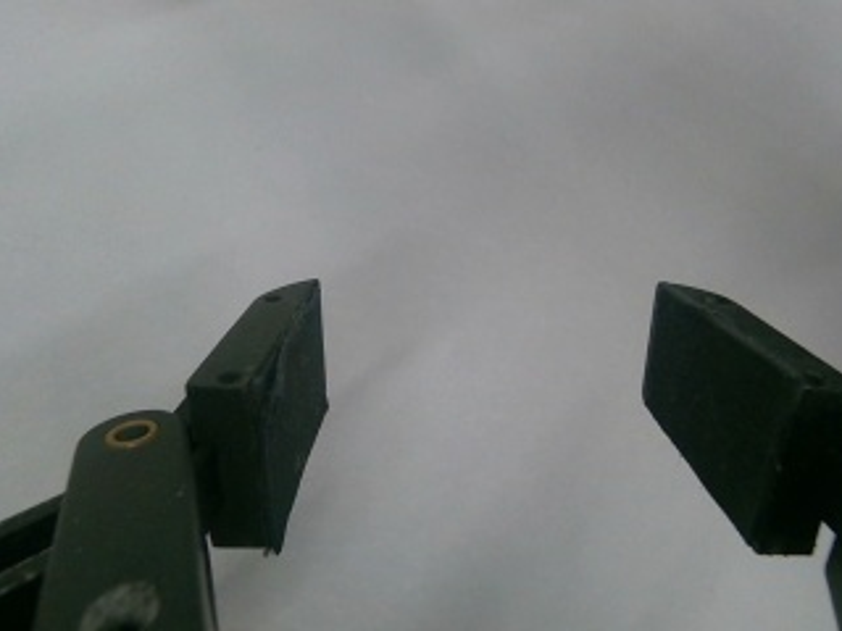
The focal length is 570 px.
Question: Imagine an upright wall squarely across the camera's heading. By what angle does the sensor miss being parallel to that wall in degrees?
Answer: ~60 degrees

